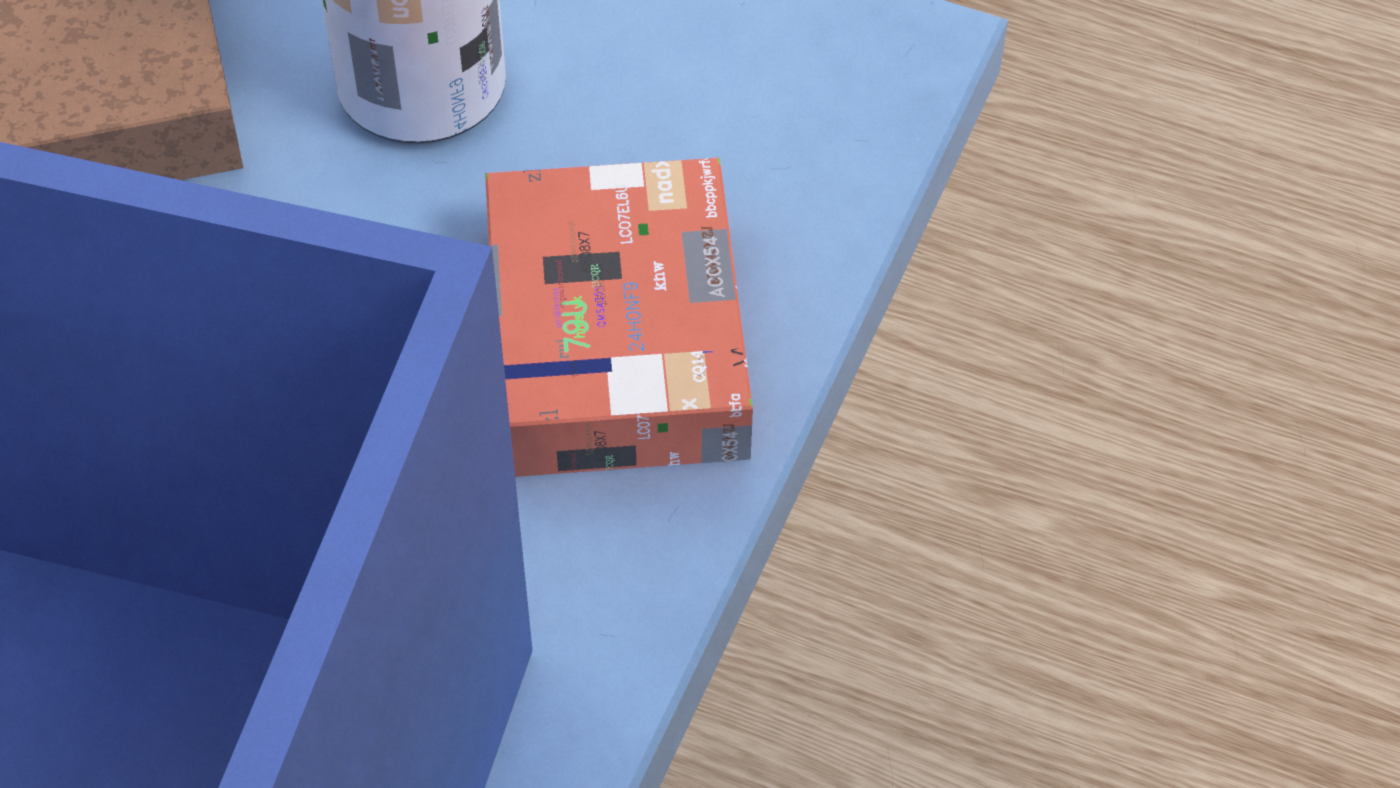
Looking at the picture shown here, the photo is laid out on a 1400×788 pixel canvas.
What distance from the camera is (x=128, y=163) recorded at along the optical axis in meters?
0.713

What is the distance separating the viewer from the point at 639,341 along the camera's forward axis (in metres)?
0.659

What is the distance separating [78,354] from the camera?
1.808 ft

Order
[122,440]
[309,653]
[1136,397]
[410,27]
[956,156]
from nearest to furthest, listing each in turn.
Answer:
[309,653]
[122,440]
[410,27]
[956,156]
[1136,397]

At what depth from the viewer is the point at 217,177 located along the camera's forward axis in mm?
727

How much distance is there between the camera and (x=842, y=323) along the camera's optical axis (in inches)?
27.40

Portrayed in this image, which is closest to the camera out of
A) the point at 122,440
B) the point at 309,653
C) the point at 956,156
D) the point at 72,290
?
the point at 309,653

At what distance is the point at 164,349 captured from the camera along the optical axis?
21.24 inches

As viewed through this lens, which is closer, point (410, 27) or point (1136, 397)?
point (410, 27)

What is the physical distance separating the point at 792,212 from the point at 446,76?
112 millimetres

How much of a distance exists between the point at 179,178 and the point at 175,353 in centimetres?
19.7

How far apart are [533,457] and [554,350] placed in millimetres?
30

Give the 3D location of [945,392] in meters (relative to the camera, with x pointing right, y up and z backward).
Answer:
(0.167, 0.001, -1.613)

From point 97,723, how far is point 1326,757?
1009 mm

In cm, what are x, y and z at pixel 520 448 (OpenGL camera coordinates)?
(-4.9, -1.5, -65.1)

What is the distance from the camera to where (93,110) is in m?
0.704

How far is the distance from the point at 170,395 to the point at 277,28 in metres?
0.240

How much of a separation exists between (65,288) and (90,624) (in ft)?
0.436

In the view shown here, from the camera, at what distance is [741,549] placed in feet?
2.133

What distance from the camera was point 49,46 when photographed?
0.719 meters

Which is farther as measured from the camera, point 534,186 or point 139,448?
point 534,186

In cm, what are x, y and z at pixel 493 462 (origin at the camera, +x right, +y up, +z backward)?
(-4.7, -1.6, -53.6)

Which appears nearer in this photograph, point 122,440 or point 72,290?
point 72,290
